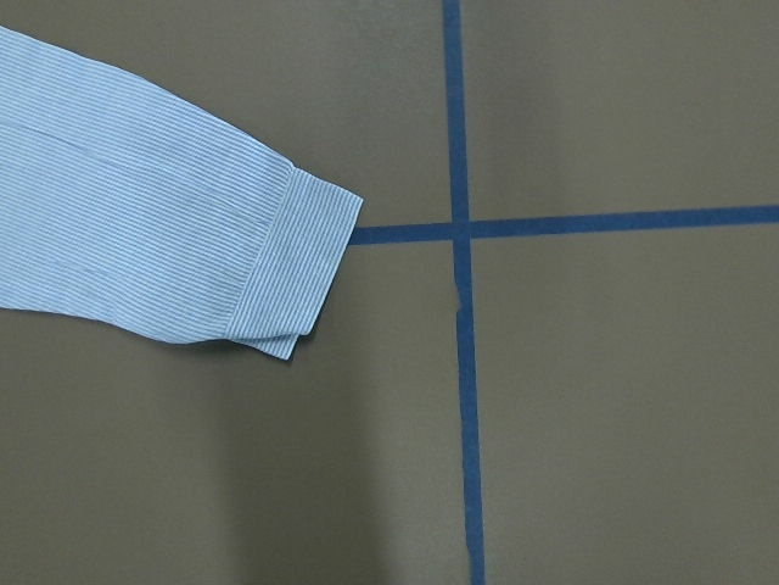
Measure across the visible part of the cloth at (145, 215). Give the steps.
Actual span ~ 13.5 cm
Edge pixels: (108, 322), (186, 101)
Span in pixels = sqrt((186 - 108)**2 + (322 - 101)**2) = 234 px
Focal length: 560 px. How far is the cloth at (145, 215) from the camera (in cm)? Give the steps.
Distance from the camera = focal length * actual span / span in pixels = 560 * 13.5 / 234 = 32.3 cm
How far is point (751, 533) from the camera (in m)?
0.316
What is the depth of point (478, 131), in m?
0.319
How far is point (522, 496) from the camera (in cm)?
32.1
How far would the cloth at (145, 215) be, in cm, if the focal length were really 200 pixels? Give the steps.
Distance from the camera = focal length * actual span / span in pixels = 200 * 13.5 / 234 = 11.5 cm
